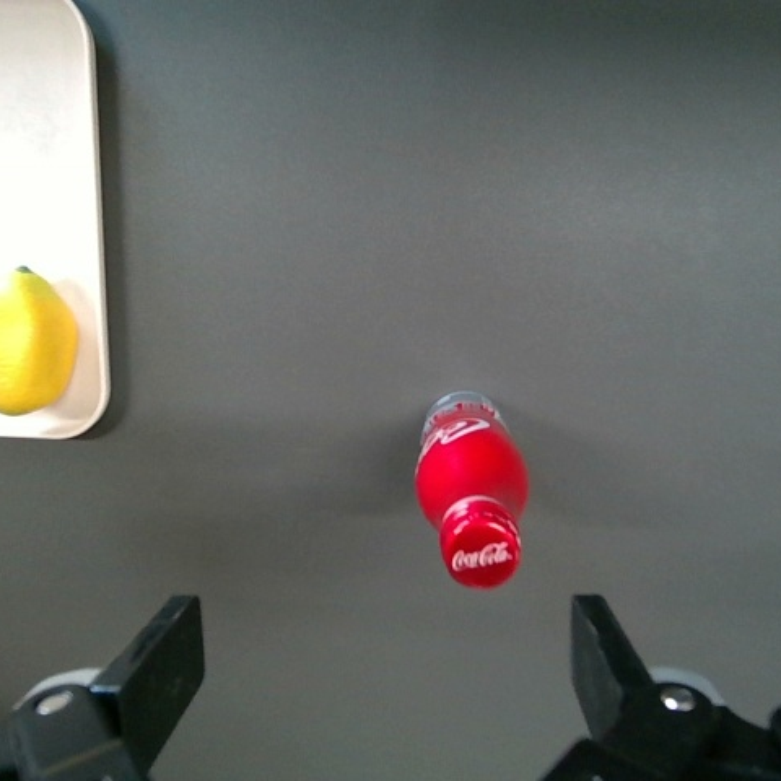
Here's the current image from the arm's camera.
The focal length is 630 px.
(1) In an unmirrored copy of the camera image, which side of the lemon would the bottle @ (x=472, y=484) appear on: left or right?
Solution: Right
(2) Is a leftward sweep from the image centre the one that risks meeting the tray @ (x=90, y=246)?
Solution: Yes
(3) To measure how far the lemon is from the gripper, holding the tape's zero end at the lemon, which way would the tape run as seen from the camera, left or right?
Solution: Right
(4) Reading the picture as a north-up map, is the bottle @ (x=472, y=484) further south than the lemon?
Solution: Yes
